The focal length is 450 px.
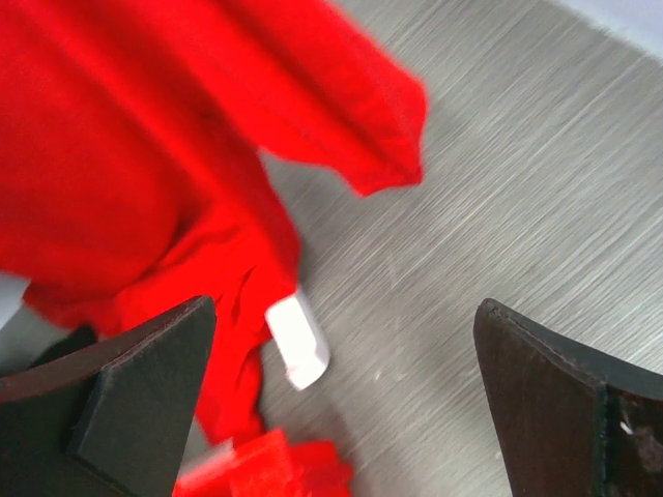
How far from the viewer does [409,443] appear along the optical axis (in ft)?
1.005

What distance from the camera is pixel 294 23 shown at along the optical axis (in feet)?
0.550

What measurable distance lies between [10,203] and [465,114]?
34.5 centimetres

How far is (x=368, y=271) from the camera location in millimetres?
360

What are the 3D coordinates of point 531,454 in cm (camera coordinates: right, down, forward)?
(4.7, 4.8, 10.1)

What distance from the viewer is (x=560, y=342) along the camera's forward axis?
9.9cm

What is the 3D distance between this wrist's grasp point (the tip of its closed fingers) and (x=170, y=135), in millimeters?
125

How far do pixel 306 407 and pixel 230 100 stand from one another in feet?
0.789

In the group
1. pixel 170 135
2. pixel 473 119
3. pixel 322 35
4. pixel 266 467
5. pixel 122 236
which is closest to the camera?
pixel 322 35

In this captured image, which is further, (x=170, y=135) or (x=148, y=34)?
(x=170, y=135)

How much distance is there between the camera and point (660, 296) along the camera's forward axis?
26.0cm

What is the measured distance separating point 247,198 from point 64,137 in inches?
4.13

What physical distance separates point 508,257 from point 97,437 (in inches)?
11.18

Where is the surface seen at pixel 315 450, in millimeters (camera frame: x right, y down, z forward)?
(-10, 132, 290)

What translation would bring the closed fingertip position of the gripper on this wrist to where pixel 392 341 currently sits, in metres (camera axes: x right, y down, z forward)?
(0.043, 0.050, 0.185)

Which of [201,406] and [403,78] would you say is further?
[201,406]

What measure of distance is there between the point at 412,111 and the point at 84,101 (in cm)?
16.3

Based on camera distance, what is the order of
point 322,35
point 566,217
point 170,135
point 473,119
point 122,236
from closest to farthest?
point 322,35 → point 170,135 → point 566,217 → point 473,119 → point 122,236

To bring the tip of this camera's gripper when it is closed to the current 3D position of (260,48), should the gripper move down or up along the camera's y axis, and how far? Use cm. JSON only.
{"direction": "up", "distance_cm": 10.0}

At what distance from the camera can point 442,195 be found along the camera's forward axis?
348 millimetres

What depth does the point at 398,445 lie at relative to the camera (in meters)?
0.309

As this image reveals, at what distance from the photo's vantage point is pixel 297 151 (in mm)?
238

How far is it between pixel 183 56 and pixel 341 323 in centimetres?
23.0

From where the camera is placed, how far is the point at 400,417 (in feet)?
1.032

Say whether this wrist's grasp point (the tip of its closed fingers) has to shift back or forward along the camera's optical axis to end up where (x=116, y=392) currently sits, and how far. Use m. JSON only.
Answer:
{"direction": "back", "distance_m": 0.059}

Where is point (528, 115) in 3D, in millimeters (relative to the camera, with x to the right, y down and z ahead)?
(150, -101, 333)

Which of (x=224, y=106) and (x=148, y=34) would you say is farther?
(x=224, y=106)
